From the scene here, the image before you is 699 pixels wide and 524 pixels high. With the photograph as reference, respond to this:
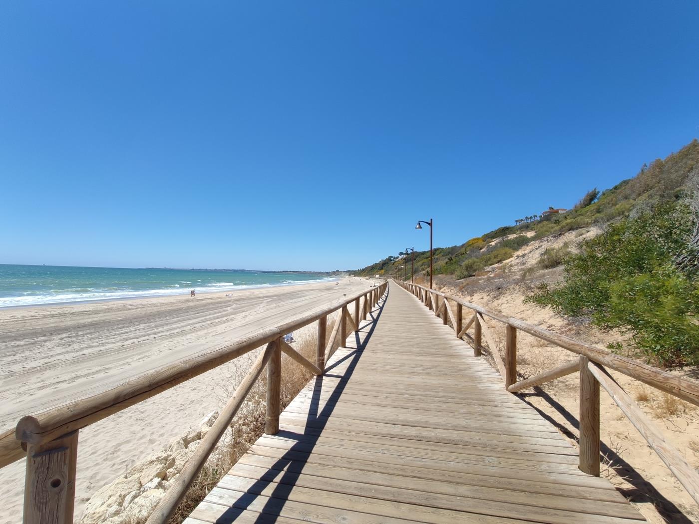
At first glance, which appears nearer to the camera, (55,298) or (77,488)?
(77,488)

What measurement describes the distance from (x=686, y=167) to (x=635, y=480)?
16118mm

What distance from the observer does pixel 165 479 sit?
11.5 feet

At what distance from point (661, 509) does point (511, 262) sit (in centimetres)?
1818

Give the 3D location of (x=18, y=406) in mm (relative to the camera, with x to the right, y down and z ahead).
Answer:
(-6369, 2779, 5809)

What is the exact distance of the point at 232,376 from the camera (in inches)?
276

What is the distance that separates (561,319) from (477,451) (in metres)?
6.42

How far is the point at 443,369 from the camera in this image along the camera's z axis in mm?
4734

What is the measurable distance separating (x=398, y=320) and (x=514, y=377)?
19.2 ft

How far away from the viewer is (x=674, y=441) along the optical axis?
9.07 ft

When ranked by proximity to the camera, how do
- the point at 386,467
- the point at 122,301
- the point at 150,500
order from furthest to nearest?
1. the point at 122,301
2. the point at 150,500
3. the point at 386,467

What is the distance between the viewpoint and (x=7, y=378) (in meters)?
7.17

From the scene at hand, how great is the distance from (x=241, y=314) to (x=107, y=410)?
16.0 m

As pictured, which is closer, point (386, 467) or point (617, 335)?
point (386, 467)

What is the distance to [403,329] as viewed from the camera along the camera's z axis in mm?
8094

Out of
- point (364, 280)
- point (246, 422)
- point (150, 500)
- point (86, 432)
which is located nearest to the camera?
point (150, 500)

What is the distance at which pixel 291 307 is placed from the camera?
1952 centimetres

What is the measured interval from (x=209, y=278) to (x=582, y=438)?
7880 cm

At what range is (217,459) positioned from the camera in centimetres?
298

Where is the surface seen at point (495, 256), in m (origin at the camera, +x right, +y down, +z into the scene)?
(10.32, -0.41, 21.42)

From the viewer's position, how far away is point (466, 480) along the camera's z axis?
2.17 meters

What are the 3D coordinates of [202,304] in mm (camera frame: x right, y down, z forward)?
(-10202, 2937, 21031)

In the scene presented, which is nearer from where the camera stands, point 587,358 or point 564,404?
point 587,358
